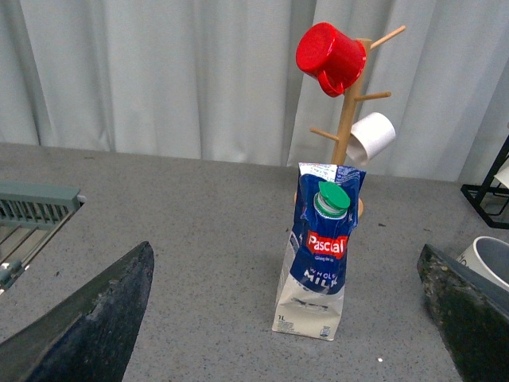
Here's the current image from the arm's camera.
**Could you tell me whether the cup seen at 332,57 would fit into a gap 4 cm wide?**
No

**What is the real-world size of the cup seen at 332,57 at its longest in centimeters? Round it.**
Approx. 9 cm

